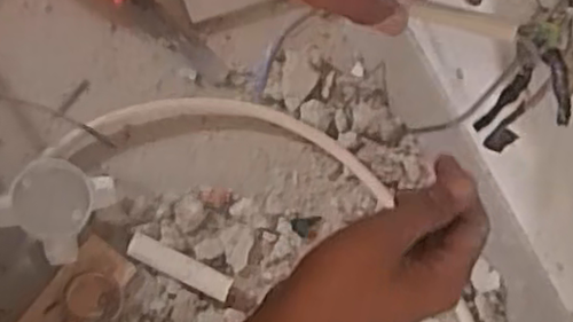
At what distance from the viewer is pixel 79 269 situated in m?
0.61

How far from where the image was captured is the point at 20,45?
67.4 centimetres

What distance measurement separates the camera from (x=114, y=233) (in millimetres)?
632

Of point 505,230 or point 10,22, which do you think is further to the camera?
point 10,22

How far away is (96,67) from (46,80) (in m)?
0.04

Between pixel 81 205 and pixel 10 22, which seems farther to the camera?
pixel 10 22

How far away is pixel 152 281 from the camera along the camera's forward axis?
0.63m

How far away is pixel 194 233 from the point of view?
641 mm

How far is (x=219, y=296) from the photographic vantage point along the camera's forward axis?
0.62m

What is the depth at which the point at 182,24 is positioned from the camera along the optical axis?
0.70 m

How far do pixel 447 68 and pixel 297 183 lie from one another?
164mm

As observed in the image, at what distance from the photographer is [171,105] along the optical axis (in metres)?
0.67

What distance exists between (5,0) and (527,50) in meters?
0.45

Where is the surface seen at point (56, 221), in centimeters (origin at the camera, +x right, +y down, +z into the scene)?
(-18.0, 4.7, 60.3)

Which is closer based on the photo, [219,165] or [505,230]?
[505,230]

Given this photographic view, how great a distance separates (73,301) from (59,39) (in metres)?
0.23

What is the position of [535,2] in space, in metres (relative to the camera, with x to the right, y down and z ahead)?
(0.134, -0.085, 0.456)

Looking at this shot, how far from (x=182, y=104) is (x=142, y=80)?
0.136ft

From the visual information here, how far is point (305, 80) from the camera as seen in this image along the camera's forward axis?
0.69m

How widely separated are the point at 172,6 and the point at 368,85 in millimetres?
185

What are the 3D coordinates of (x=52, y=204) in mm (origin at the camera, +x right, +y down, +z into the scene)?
(-185, 34, 609)
